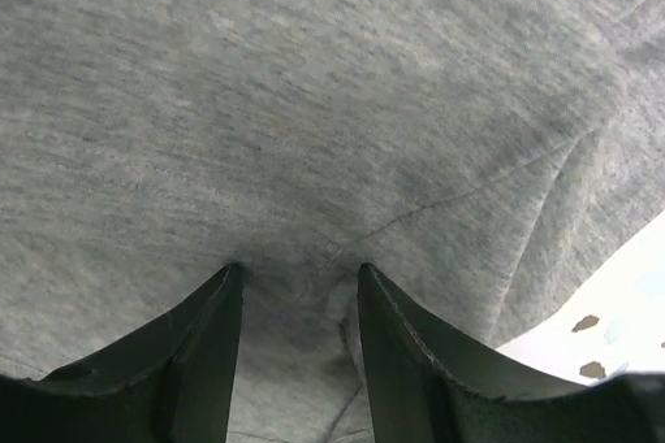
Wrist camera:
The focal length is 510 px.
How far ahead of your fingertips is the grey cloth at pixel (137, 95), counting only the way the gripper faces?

1.9cm

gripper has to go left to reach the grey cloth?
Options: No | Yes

Yes

